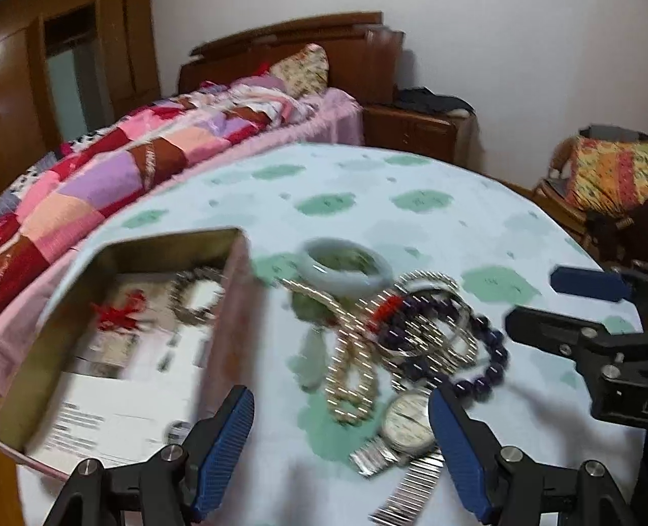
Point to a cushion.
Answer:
[611,176]

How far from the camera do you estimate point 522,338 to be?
12.4 centimetres

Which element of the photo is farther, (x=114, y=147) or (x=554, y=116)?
(x=554, y=116)

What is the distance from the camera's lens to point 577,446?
107 mm

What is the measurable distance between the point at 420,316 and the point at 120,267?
0.265m

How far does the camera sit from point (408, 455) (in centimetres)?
12.9

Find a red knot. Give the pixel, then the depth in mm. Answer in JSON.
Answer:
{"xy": [116, 311], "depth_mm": 217}

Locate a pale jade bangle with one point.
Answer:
[345,265]

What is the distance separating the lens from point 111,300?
0.237m

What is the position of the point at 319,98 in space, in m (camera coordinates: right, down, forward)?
(-0.034, -0.900, 1.538)

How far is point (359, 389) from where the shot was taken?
0.534 ft

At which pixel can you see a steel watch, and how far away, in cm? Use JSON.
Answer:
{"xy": [405, 429], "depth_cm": 13.5}

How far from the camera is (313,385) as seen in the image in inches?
6.76

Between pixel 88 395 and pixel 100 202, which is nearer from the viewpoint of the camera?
pixel 88 395

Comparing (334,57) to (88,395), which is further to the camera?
(334,57)

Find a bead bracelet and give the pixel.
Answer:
(197, 291)

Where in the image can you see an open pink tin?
[52,335]

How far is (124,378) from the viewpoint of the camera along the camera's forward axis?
172 millimetres

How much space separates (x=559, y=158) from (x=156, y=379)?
4.483 ft

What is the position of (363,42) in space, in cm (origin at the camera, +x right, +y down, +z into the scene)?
(20.1, -128.2, 145.8)

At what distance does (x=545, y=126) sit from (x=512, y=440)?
6.226 feet

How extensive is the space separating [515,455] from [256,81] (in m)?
1.870

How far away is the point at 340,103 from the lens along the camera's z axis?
156.6cm
